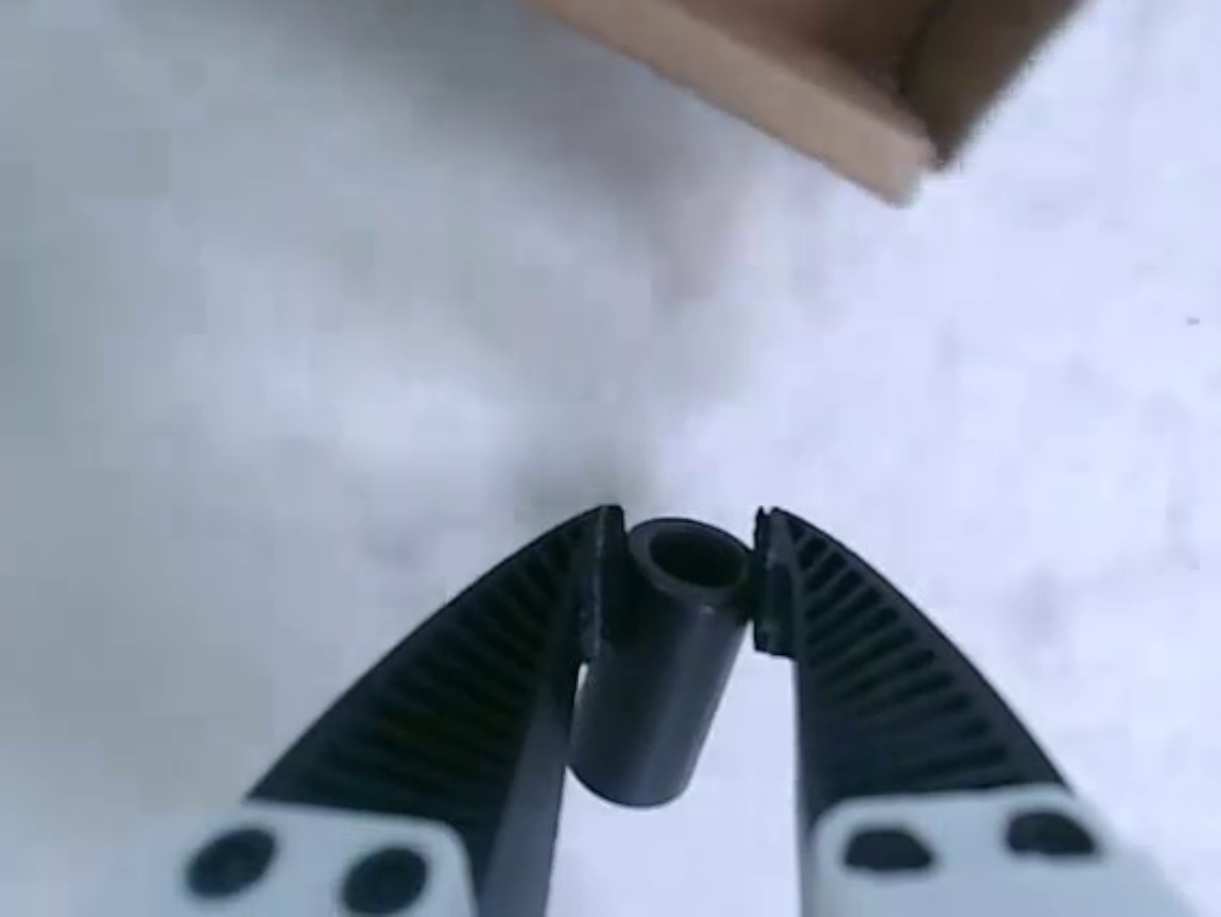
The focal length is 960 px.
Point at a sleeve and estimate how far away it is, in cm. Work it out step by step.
Position in the image: (650, 695)
Endpoints: (638, 806), (681, 520)
Size in pixels = √((681 - 638)² + (806 - 520)²) = 289 px
Physical size ≈ 4.0 cm
Distance from the camera = focal length · physical size / size in pixels = 960 · 4.0 / 289 = 13.3 cm
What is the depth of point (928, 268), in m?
0.13
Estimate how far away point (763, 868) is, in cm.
17.7
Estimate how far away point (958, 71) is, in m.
0.10
